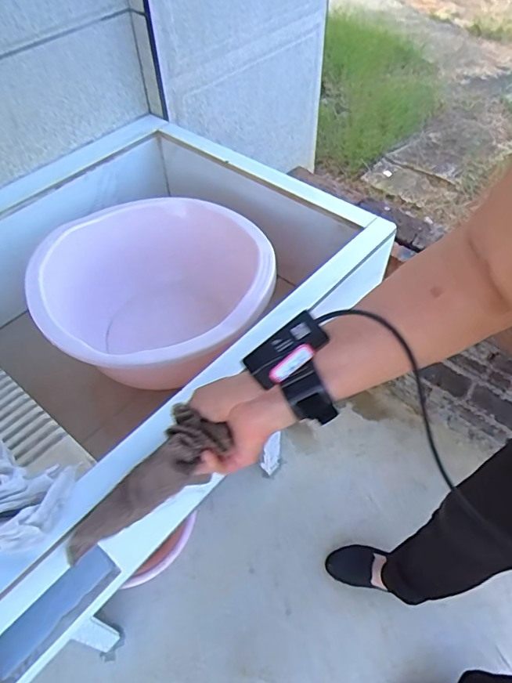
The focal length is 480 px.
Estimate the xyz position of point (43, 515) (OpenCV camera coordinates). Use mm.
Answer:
(-188, 154, 421)

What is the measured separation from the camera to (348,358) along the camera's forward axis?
1.306 feet

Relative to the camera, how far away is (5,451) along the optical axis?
529 mm

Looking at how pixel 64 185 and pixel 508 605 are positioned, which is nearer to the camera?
pixel 64 185

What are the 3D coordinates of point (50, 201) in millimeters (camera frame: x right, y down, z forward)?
(-342, -233, 793)

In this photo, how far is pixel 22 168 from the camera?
80.4 cm

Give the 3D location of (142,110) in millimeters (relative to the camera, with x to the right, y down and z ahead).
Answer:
(-217, -444, 916)

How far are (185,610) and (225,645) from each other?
0.377 ft

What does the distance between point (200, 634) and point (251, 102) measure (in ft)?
3.88

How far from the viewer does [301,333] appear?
379 millimetres

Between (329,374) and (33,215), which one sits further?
(33,215)

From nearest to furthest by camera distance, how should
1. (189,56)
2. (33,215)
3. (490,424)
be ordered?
(33,215) → (189,56) → (490,424)

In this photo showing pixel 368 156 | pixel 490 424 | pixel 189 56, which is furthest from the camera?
pixel 368 156

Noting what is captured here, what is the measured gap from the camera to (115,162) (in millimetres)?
861

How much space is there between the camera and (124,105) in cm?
88.7

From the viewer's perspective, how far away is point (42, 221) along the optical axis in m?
0.80

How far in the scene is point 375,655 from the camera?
1.03 metres

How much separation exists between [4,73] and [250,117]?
530 millimetres

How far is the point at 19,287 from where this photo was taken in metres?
0.83

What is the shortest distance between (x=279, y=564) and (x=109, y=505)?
2.731 feet

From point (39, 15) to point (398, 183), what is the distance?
2183 millimetres

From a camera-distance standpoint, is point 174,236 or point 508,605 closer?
point 174,236

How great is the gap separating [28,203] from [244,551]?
0.88 metres
